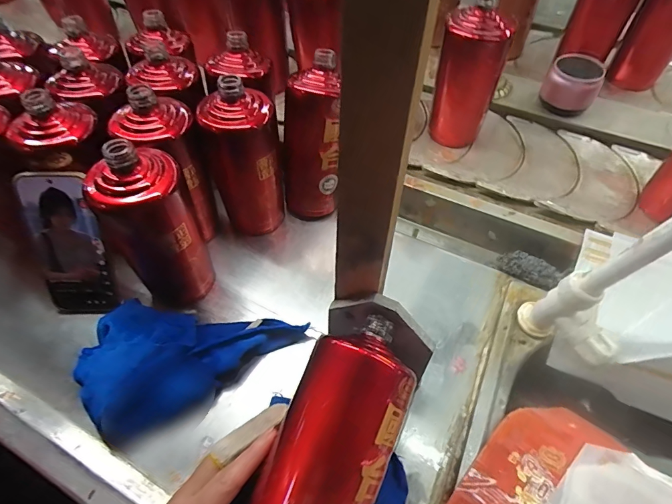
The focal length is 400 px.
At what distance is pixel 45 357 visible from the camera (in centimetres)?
41.2

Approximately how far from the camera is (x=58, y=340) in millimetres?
423

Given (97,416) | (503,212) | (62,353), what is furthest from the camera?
(503,212)

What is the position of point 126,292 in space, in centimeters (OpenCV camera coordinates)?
(-23.3, 4.5, 44.7)

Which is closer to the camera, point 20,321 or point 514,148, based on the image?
point 20,321

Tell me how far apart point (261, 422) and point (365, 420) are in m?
0.09

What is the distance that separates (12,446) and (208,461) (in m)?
0.20

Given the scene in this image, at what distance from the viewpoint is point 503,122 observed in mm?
609

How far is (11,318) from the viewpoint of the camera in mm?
435

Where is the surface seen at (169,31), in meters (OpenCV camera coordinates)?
(-0.206, -0.272, 0.497)

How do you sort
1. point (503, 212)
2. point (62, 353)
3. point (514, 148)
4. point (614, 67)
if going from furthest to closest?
point (614, 67) > point (514, 148) > point (503, 212) > point (62, 353)

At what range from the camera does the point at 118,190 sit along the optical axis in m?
0.34

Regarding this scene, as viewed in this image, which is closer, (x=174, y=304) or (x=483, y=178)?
(x=174, y=304)

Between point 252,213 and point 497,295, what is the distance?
311mm

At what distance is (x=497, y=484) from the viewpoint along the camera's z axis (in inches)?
13.76

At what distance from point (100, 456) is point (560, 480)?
0.41 metres

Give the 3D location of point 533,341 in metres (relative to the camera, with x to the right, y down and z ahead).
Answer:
(0.219, 0.099, 0.446)

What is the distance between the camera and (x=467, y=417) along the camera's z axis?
39.5 cm

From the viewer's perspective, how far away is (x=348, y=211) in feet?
0.89

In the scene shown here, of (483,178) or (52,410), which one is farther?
(483,178)

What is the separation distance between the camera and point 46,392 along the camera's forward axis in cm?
38.8

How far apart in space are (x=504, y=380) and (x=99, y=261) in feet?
1.42

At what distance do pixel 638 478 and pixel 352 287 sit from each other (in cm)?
30.0
